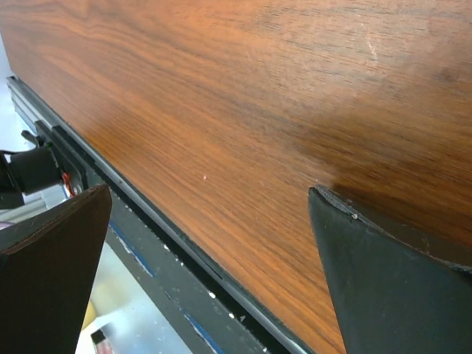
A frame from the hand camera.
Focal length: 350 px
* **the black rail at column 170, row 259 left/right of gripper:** Left.
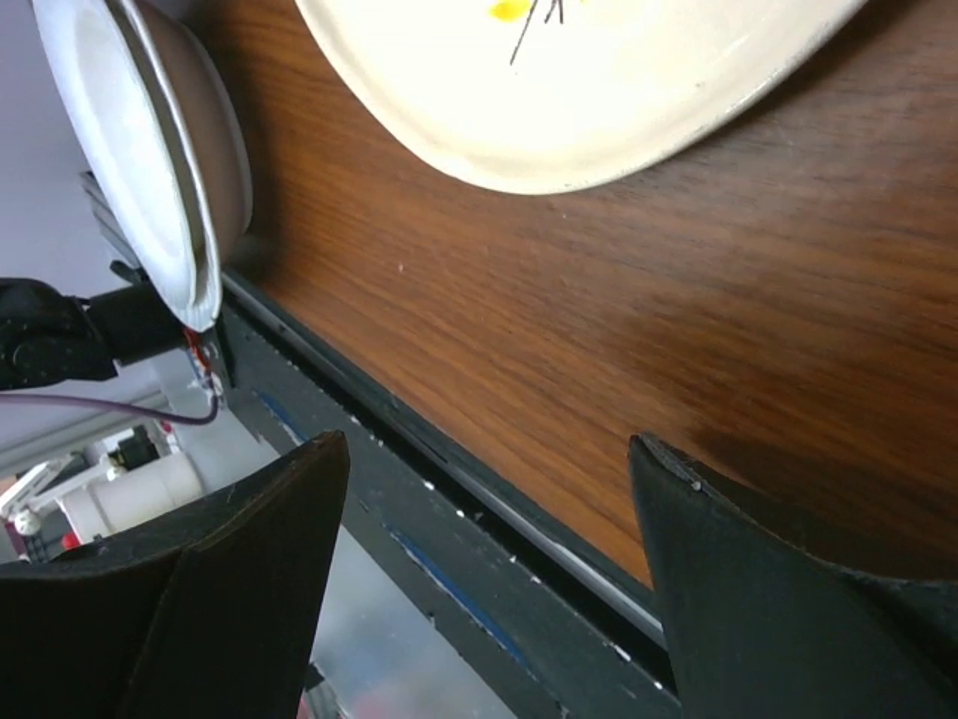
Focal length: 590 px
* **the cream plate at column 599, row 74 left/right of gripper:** Right.
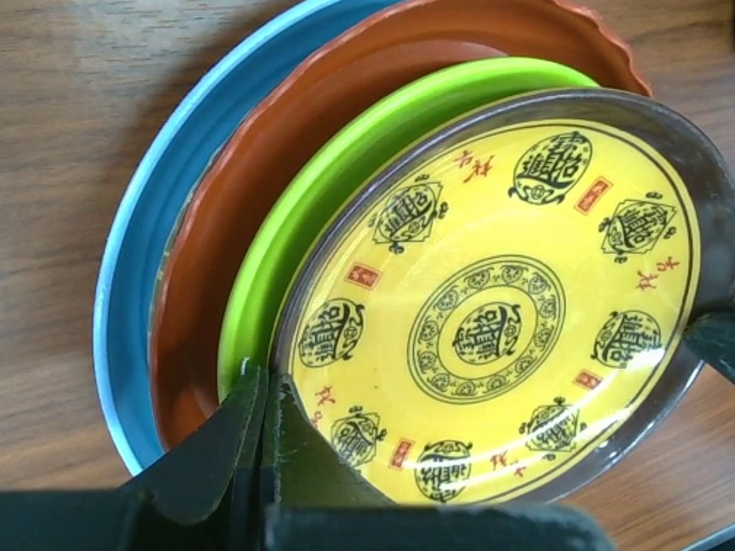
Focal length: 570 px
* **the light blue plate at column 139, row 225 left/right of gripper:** Left.
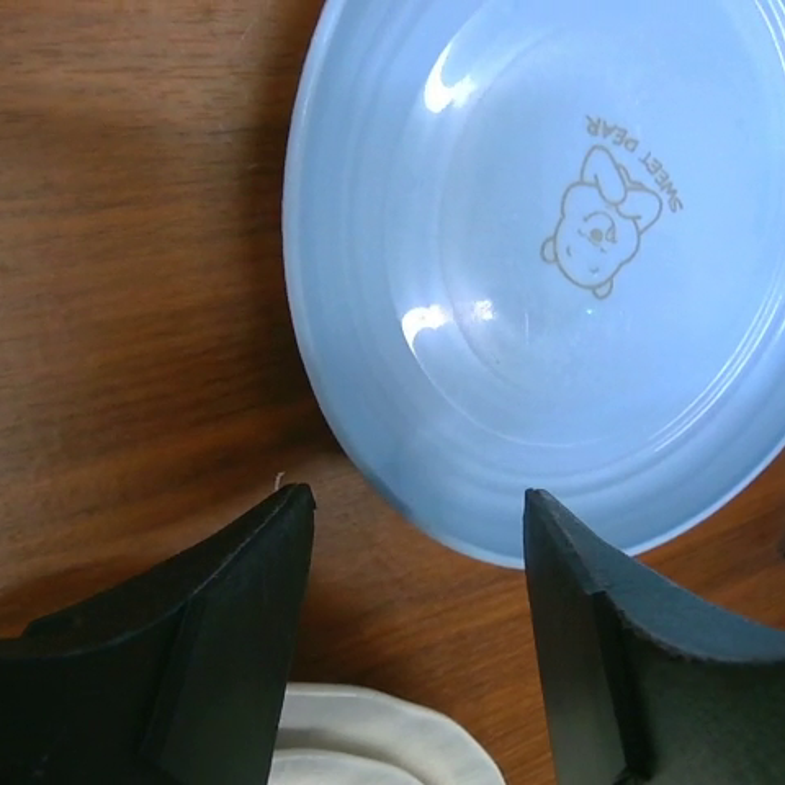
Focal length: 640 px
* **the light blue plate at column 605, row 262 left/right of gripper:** Right.
